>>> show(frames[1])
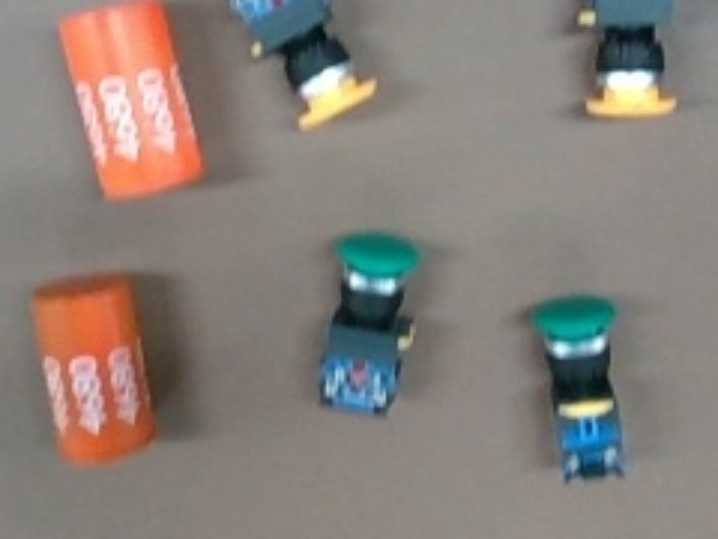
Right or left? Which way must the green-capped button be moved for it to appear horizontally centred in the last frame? left
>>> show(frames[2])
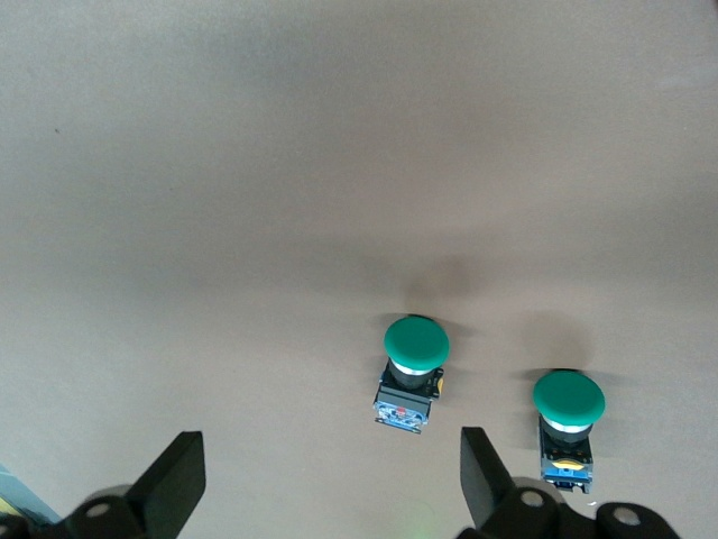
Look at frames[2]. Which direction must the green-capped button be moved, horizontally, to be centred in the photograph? left
